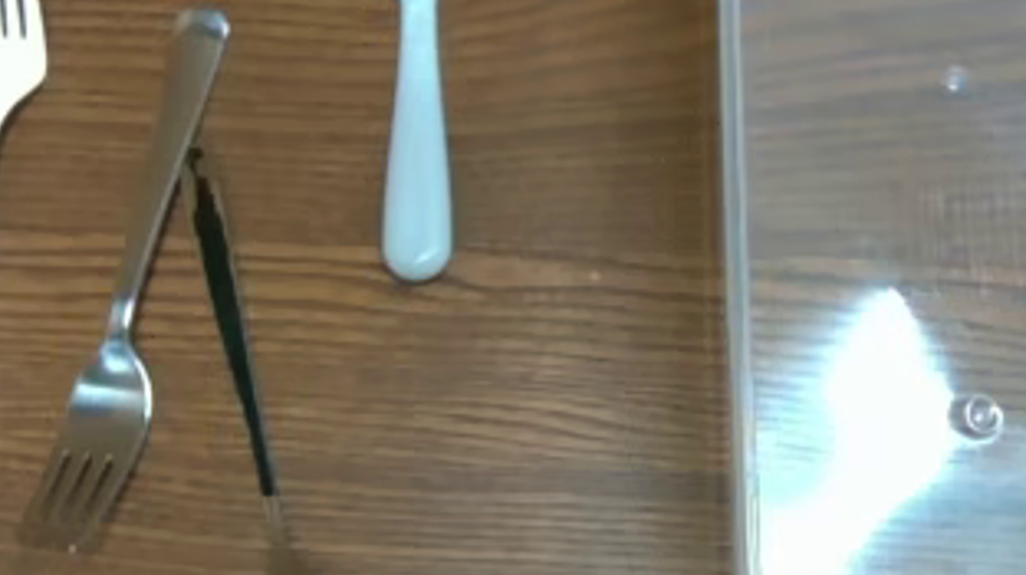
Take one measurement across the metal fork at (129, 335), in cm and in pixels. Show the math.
Physical size ≈ 18.3 cm
Edge pixels: (65, 546), (226, 18)
Size in the image = √((226 − 65)² + (546 − 18)²) = 552 px
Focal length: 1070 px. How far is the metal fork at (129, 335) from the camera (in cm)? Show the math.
Distance from the camera = focal length × physical size ÷ size in the image = 1070 × 18.3 ÷ 552 = 35.5 cm
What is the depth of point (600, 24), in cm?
36.8
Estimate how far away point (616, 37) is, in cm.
36.7
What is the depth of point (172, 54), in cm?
35.8
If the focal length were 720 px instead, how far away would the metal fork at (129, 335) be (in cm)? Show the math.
Distance from the camera = focal length × physical size ÷ size in the image = 720 × 18.3 ÷ 552 = 23.9 cm
